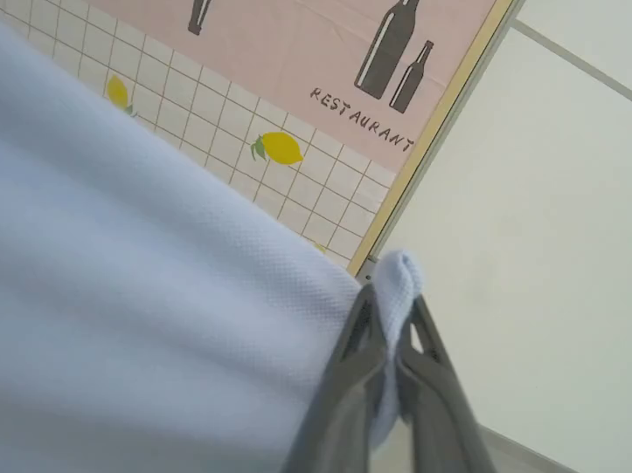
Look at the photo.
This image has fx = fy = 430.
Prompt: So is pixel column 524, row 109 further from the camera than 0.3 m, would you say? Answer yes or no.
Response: yes

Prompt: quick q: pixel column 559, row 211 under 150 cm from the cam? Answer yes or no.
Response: yes

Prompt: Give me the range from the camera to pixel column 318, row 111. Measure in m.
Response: 0.682

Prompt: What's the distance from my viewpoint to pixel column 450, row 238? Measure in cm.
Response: 85.9

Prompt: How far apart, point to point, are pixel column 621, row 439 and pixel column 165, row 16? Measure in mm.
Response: 1308

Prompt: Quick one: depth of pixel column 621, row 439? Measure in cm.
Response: 94.9

